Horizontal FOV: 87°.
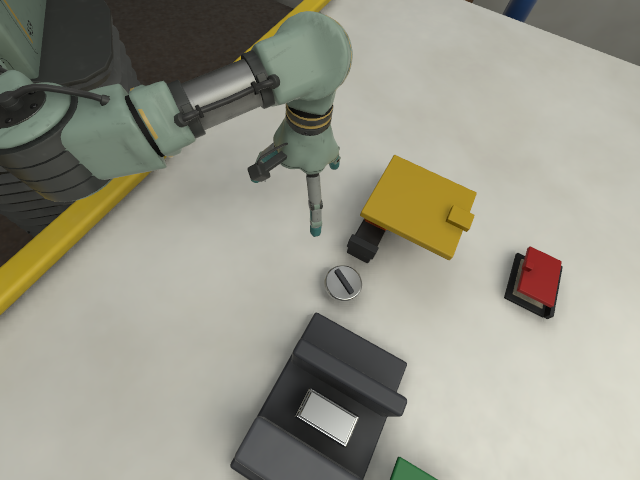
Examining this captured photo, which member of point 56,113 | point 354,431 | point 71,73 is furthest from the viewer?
point 71,73

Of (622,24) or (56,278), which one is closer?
(56,278)

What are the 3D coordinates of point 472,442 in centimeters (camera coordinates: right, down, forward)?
(24.5, 32.6, 53.8)

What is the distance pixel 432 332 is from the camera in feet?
2.02

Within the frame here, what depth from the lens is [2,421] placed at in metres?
0.49

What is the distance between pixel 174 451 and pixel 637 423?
0.77 m

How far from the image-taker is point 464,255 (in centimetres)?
69.9

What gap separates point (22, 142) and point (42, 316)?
1.354 ft

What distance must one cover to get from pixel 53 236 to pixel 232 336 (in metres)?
0.37

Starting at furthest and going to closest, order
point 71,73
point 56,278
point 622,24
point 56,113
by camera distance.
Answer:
point 622,24 > point 71,73 > point 56,278 > point 56,113

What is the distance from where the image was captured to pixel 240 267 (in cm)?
63.9

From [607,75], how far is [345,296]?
1.16 m

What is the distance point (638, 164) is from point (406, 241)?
0.71m

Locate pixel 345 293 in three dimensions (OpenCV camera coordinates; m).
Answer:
(0.046, 0.096, 0.604)

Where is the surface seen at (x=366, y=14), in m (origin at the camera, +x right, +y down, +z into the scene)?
(0.151, -0.732, 1.087)

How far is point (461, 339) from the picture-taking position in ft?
2.02

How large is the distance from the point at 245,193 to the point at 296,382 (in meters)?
0.40

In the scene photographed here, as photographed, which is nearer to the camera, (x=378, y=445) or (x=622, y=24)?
(x=378, y=445)

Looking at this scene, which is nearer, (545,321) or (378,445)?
(378,445)

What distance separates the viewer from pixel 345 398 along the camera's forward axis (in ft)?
1.74

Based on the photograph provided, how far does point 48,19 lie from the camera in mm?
711

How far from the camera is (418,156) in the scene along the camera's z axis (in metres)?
0.82

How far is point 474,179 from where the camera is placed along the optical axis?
80.0cm
